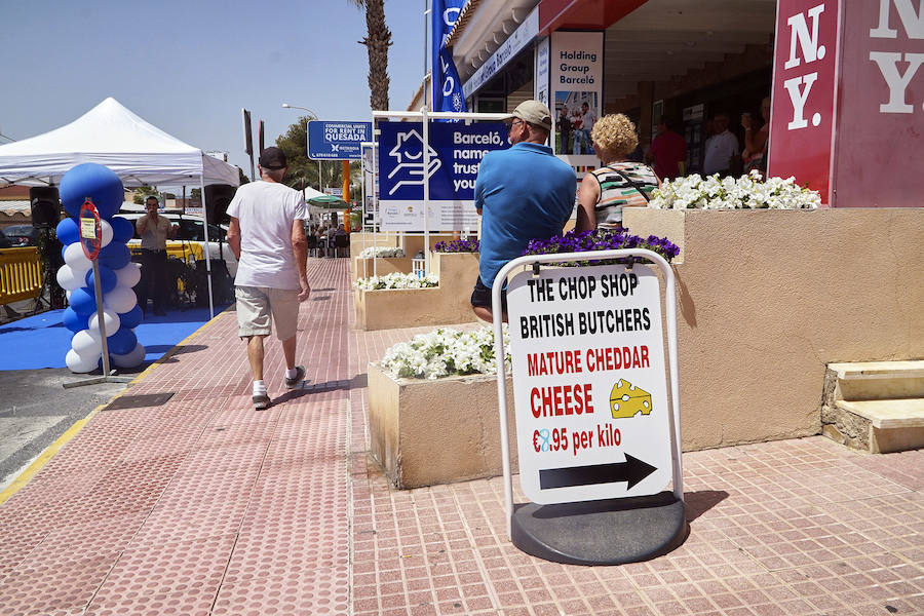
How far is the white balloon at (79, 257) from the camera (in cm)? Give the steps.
Opposite edges: (69, 244), (84, 272)
Actual size ≈ 31.9 cm
Size in pixels = sqrt((84 - 69)^2 + (272 - 244)^2) = 32 px
Focal length ≈ 700 px
Depth = focal length * actual size / size in pixels = 700 * 31.9 / 32 = 697.8 cm
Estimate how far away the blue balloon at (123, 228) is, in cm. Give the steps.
Opposite edges: (122, 216), (122, 243)
Actual size ≈ 28.8 cm
Size in pixels = 243 - 216 = 27 px
Depth = focal length * actual size / size in pixels = 700 * 28.8 / 27 = 746.7 cm
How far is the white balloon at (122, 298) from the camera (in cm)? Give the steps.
Opposite edges: (103, 300), (136, 300)
Actual size ≈ 34.4 cm
Size in pixels = 136 - 103 = 33 px
Depth = focal length * actual size / size in pixels = 700 * 34.4 / 33 = 729.7 cm
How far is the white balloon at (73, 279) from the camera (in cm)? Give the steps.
Opposite edges: (56, 276), (85, 276)
Actual size ≈ 29.9 cm
Size in pixels = 85 - 56 = 29 px
Depth = focal length * actual size / size in pixels = 700 * 29.9 / 29 = 721.7 cm
